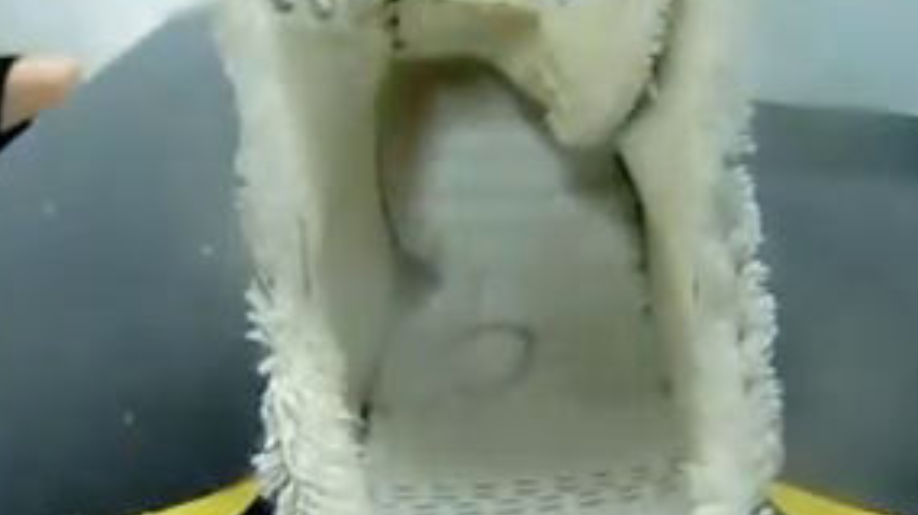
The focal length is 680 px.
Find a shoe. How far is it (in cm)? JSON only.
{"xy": [513, 300], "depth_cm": 13.8}
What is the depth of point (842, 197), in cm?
25.2
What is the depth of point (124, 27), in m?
1.40
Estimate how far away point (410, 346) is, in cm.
13.2
